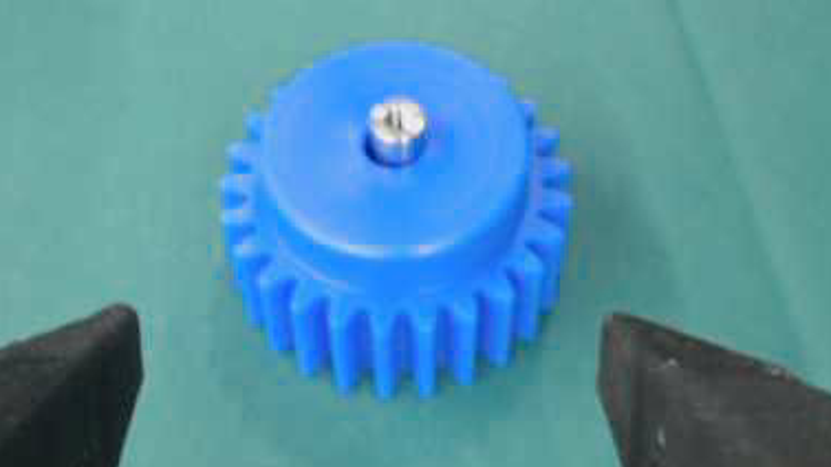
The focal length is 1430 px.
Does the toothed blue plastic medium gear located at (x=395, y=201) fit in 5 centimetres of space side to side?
No.
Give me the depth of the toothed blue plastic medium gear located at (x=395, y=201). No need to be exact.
It's about 30 centimetres away.
